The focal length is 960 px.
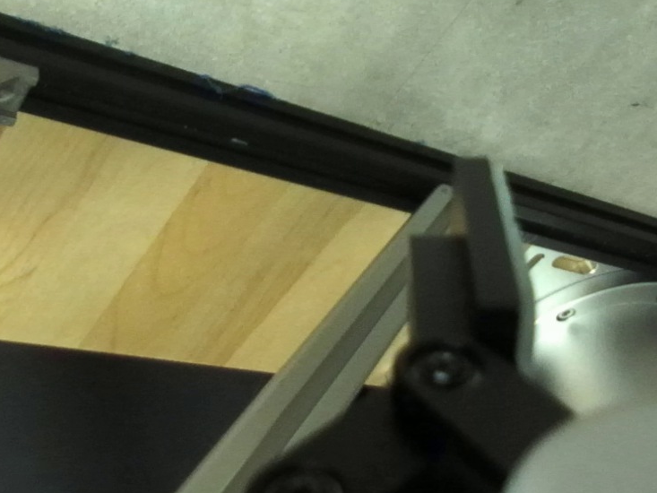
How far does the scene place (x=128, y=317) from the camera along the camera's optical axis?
16.08 inches

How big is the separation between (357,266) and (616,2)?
0.526ft

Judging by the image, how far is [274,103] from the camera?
0.324m

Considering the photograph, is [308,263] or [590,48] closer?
[590,48]

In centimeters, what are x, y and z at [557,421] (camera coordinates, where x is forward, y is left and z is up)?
(8.9, -2.1, -1.6)

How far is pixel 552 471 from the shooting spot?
0.077 meters

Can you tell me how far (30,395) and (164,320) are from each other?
0.103m

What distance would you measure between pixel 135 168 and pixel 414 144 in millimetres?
103

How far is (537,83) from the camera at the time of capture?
1.155ft

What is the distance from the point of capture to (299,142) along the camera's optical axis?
32.0 cm

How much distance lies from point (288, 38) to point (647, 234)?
0.705 feet

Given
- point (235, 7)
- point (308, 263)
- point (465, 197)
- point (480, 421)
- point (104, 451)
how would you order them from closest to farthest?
point (480, 421) → point (465, 197) → point (235, 7) → point (308, 263) → point (104, 451)

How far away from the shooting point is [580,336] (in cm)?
47.5

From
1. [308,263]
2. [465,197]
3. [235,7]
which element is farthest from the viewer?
[308,263]

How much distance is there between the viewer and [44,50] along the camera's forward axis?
0.895 feet

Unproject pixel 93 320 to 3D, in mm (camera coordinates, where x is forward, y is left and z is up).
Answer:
(404, 97, -30)

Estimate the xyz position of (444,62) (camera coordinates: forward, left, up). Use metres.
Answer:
(0.332, -0.041, 0.065)

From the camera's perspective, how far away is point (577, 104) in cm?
36.7

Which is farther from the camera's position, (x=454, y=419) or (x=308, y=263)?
(x=308, y=263)

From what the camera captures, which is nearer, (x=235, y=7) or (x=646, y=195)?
(x=235, y=7)

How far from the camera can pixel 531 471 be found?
0.258 feet

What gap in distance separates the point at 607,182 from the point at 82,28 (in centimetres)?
23.5

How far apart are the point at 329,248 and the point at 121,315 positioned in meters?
0.091
